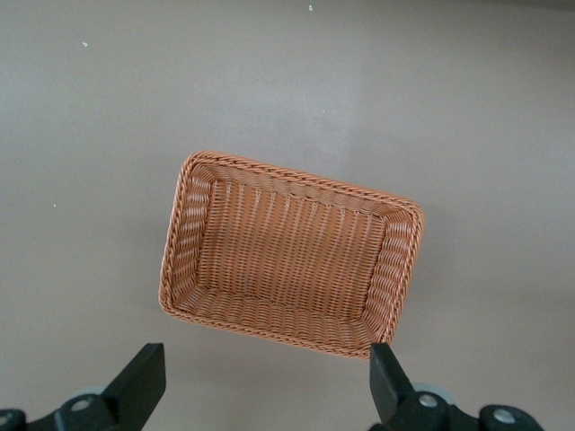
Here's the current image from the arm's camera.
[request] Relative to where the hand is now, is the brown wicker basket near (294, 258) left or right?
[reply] Right.
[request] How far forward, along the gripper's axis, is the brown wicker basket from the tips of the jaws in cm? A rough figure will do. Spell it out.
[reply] Thirty-eight centimetres.
